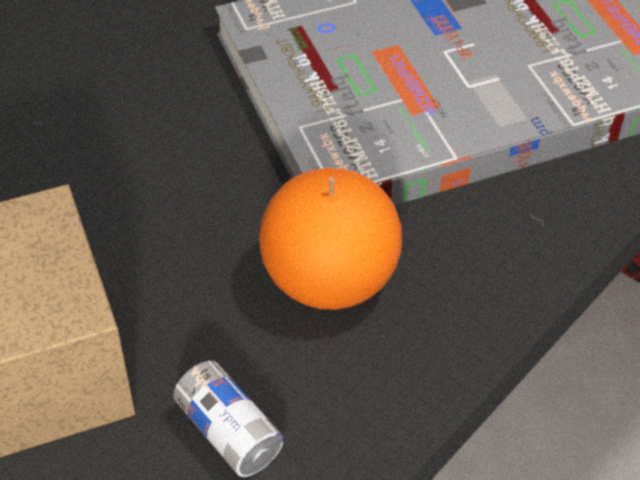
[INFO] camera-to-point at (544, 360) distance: 135.4 cm.
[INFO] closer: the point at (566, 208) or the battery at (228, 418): The battery at (228, 418).
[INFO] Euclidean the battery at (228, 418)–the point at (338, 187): 12.1 cm.
